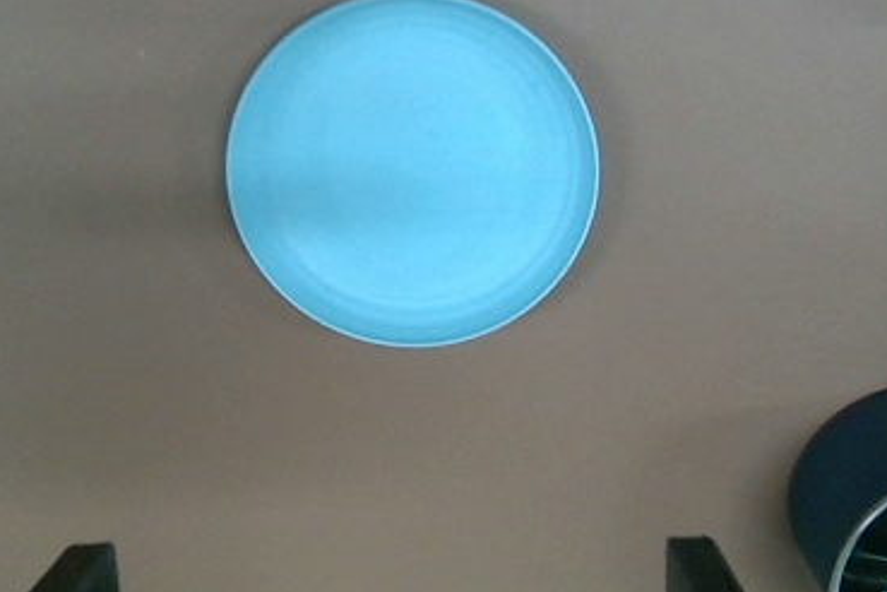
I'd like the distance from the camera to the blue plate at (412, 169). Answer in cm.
52 cm.
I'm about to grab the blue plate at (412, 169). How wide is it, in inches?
8 in.
